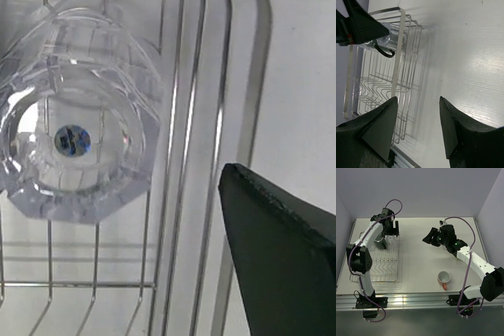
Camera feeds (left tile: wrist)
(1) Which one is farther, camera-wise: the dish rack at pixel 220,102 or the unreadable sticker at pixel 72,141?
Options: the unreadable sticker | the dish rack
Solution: the dish rack
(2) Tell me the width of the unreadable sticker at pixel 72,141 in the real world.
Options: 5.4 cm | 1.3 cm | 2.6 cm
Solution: 1.3 cm
